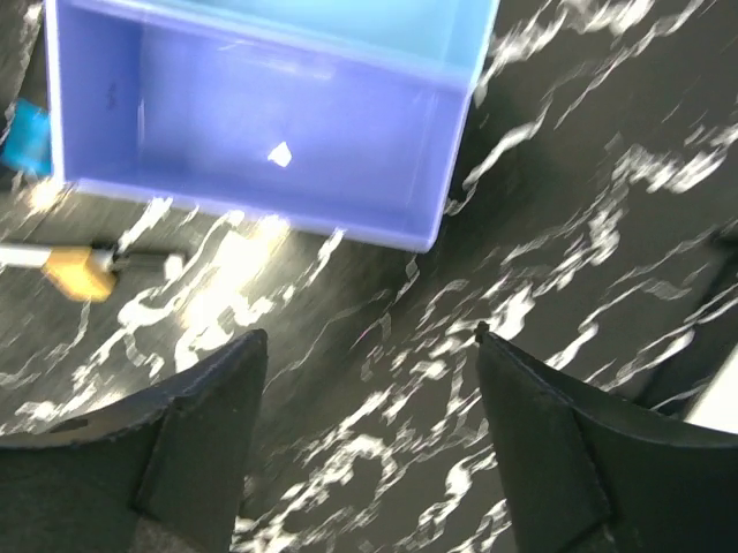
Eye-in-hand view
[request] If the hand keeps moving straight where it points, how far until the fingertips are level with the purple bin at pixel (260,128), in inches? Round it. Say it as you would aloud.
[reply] six inches
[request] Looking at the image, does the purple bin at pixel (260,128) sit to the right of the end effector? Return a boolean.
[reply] false
